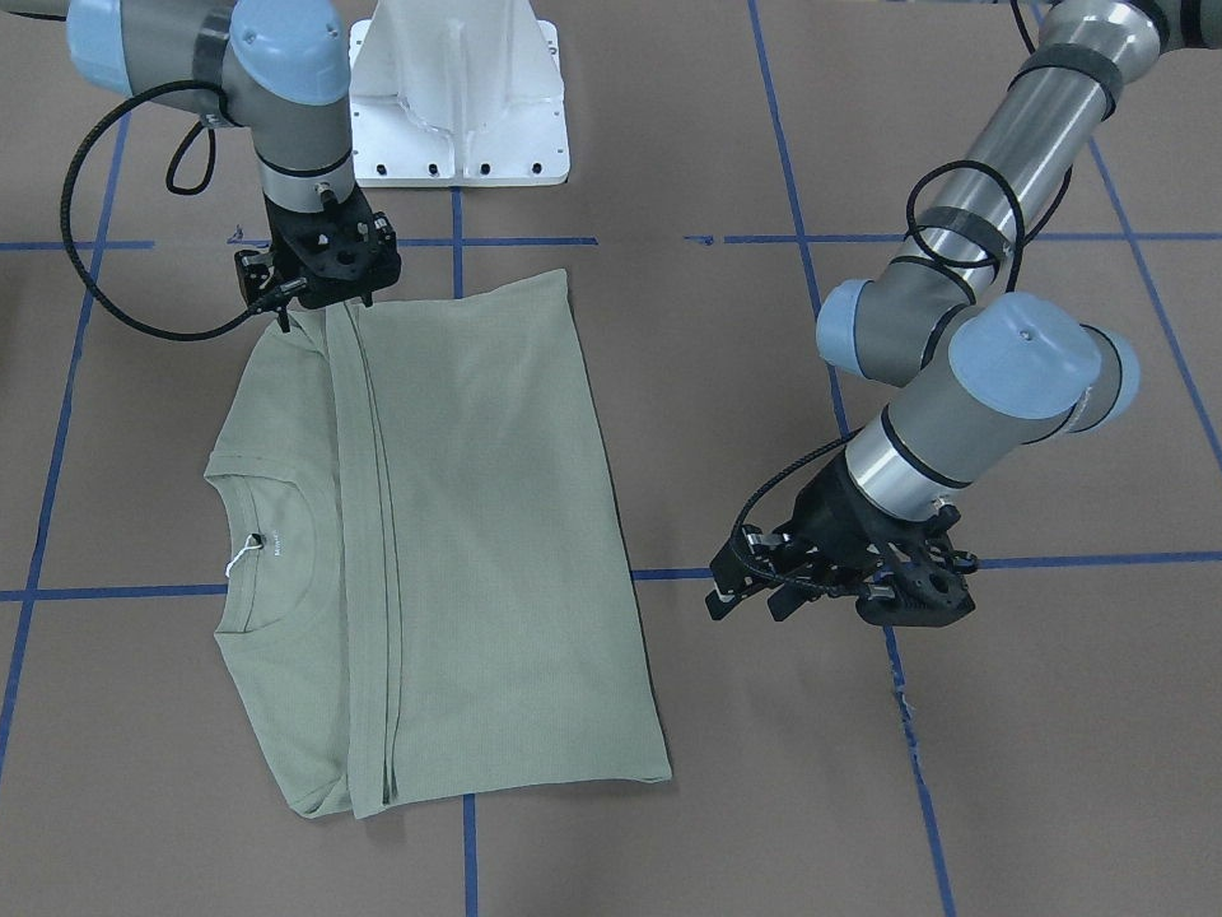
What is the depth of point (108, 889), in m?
0.71
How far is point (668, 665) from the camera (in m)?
0.81
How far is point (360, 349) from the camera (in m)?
0.92
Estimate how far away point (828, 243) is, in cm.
102.1
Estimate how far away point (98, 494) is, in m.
0.85
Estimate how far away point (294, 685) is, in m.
0.78
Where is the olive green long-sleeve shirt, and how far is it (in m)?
(428, 580), 0.825 m
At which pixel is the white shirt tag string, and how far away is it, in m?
(247, 545), 0.835 m
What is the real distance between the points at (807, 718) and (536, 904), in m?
0.29
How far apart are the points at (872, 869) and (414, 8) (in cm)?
92.4
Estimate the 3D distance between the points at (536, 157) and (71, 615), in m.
0.70
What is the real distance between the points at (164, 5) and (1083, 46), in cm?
70.2
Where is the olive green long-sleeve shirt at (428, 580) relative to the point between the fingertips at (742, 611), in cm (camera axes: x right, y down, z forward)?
-27.5, -1.6, 8.1
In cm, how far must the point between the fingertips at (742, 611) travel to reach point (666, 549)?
12.8
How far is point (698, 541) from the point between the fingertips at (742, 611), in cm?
12.8
